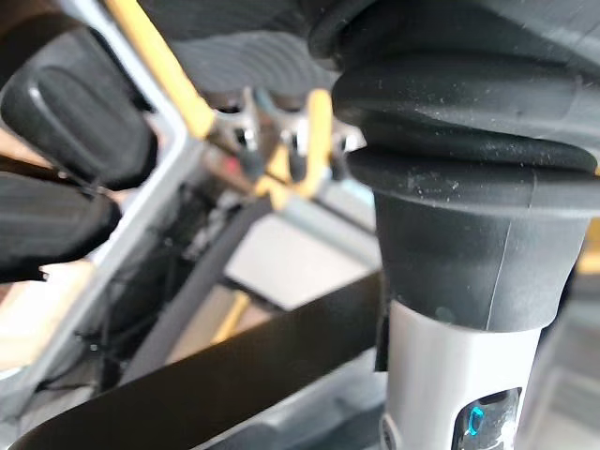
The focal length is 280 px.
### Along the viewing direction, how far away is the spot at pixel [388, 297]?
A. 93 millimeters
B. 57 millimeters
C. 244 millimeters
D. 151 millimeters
A

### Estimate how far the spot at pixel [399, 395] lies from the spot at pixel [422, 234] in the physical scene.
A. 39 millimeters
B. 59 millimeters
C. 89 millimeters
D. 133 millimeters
B

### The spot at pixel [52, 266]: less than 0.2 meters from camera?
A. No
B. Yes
A

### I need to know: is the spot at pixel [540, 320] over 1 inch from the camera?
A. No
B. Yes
B

